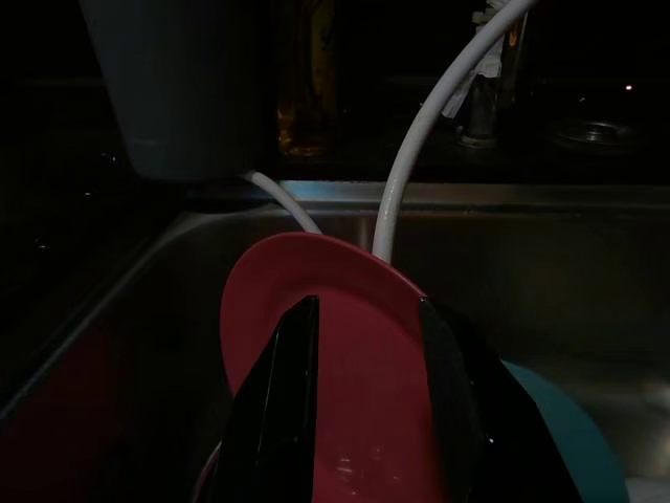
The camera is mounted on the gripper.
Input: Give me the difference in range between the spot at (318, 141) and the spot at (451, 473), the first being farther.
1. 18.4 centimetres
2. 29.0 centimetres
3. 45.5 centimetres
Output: 2
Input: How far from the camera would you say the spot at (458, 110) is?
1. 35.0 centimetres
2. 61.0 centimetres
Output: 1
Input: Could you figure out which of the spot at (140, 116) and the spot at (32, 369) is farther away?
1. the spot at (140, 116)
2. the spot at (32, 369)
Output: 1
